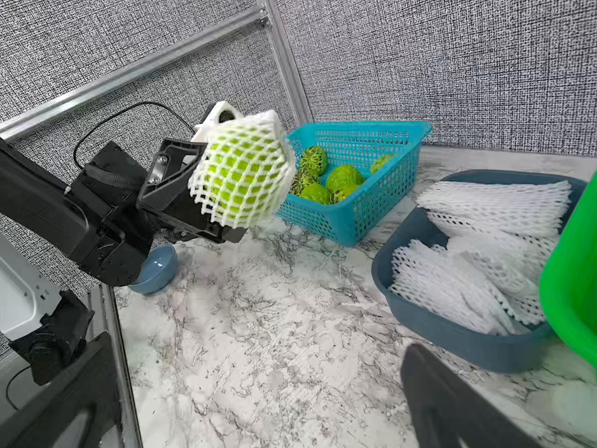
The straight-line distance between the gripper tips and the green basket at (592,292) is 31.7 cm.
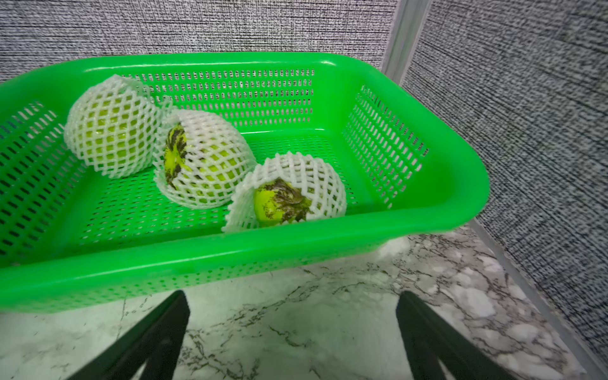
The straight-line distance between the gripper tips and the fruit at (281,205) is 7.5 cm.
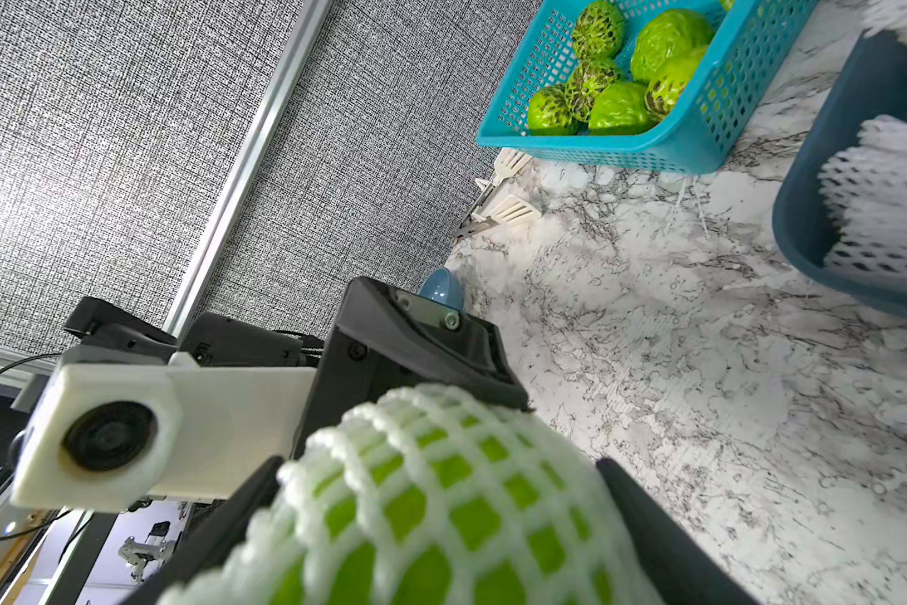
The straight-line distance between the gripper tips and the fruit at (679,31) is 44.1 cm.
